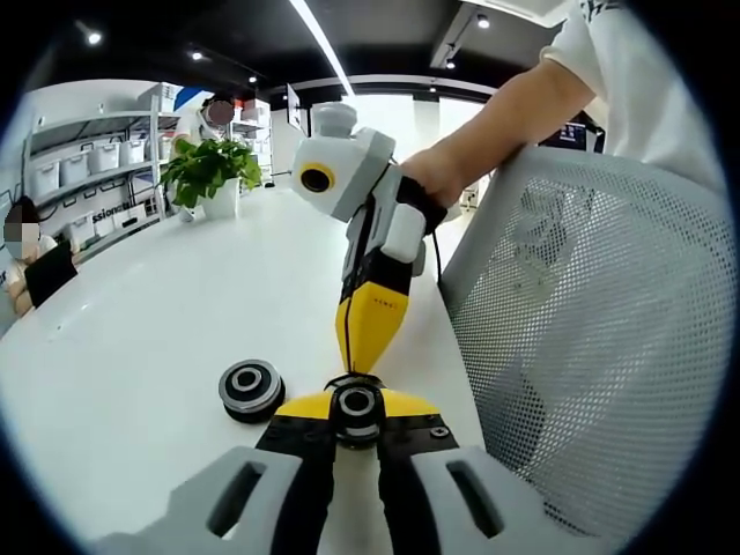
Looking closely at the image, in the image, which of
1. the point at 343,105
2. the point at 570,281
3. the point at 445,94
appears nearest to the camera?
the point at 570,281

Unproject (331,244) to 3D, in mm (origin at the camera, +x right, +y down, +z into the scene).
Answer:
(-57, -63, 407)

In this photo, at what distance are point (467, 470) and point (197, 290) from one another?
1.097 ft

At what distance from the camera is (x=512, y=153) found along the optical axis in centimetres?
20.7

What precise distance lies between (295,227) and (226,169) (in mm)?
372

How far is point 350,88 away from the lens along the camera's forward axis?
157.83 inches

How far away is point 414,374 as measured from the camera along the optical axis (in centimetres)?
16.2

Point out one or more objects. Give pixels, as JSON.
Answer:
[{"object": "black rubber ring", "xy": [356, 408]}]

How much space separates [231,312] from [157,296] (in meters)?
0.15

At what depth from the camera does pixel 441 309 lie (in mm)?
231

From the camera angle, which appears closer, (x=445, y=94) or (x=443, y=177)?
(x=443, y=177)

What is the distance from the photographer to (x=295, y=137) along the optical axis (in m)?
4.75

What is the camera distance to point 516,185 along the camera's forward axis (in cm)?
20.4

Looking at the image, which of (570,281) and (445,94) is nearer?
(570,281)

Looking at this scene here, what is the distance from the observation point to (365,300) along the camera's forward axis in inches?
4.99

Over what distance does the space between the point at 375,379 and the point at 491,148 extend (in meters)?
0.24

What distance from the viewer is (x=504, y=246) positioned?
0.685ft

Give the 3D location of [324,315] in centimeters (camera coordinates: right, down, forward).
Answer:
(-3.8, 3.1, 22.7)
